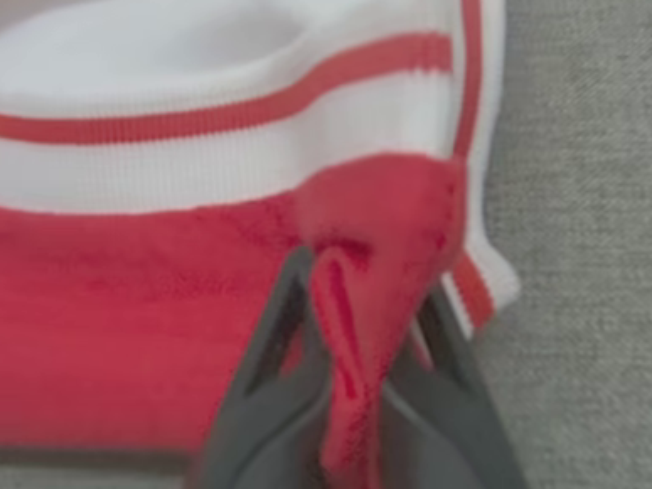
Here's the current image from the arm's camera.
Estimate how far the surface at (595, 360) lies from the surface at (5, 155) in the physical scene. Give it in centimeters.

around 9.3 cm

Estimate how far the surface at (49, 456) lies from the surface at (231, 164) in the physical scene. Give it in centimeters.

around 4.8 cm

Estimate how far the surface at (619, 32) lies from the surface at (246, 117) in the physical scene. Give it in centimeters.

around 6.7 cm

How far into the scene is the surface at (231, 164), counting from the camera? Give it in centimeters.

around 11.6 cm

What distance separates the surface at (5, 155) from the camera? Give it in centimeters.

around 13.2 cm

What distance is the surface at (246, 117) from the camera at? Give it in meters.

around 0.117 m

